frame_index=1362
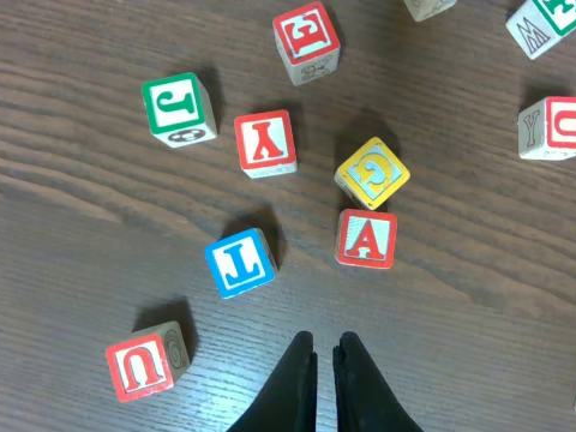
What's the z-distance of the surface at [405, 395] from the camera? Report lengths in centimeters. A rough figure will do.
23 centimetres
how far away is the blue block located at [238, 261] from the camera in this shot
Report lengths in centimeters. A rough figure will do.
21 centimetres
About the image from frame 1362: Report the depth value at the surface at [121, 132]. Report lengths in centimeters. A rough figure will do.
25 centimetres
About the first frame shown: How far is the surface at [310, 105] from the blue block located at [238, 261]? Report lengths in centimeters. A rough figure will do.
11 centimetres
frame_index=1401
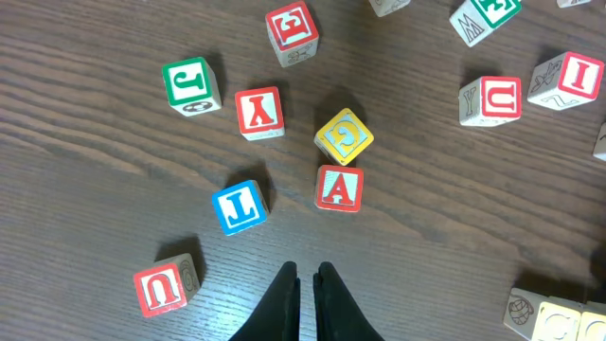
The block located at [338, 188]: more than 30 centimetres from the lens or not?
no
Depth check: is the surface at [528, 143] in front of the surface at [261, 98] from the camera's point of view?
no
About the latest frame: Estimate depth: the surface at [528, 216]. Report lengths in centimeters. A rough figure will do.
25 centimetres
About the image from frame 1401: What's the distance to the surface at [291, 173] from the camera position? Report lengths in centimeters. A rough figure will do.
24 centimetres
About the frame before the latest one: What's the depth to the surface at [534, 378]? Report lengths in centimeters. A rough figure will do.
23 centimetres
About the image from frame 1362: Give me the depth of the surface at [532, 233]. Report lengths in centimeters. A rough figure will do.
23 centimetres
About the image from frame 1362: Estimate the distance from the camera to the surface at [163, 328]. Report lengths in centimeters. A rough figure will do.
23 centimetres
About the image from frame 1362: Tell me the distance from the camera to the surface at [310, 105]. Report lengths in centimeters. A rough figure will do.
25 centimetres
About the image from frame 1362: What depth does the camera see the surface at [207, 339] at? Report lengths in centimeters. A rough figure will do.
24 centimetres
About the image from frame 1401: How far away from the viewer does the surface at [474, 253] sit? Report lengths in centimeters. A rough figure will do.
24 centimetres
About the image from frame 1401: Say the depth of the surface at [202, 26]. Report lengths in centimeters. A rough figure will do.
25 centimetres
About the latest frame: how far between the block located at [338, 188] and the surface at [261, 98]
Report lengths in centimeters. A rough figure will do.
8 centimetres
